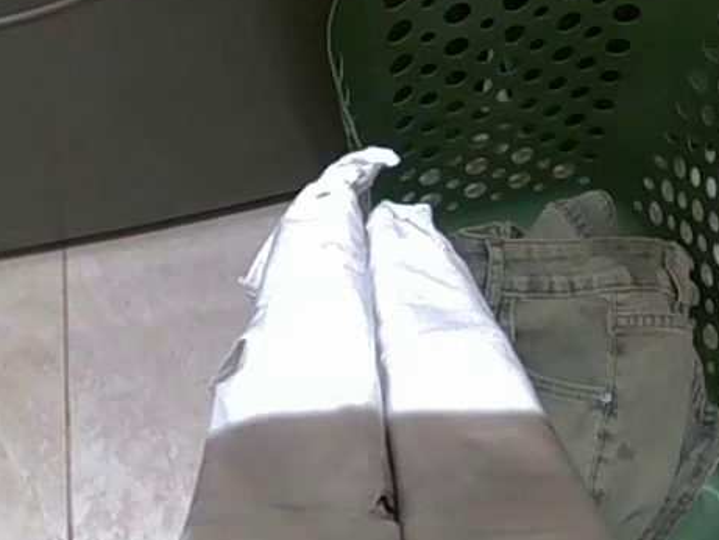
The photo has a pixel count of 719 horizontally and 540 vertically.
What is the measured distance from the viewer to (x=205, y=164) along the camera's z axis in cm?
80.8

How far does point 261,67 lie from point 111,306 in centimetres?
25.8

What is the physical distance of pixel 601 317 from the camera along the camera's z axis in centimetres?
72.4

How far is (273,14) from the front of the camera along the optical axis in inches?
26.87

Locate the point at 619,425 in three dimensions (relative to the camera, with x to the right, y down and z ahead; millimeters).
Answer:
(172, 104, 695)

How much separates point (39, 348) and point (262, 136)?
26.1cm

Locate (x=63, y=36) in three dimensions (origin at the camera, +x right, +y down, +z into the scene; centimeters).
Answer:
(-19.7, -15.4, 65.0)

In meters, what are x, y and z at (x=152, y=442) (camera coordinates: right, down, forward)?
(-0.168, 0.137, 0.796)

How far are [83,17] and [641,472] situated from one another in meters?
0.467

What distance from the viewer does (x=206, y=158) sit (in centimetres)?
80.0

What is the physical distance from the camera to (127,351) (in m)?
0.831

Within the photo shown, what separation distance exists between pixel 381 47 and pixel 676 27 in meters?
0.207

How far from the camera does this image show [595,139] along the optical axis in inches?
32.22

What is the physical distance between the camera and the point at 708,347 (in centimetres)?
78.6

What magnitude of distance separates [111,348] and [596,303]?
39.1cm

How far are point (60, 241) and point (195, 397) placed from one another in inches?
7.23

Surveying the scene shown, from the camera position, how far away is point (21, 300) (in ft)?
2.797

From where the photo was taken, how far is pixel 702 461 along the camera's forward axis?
70.8cm
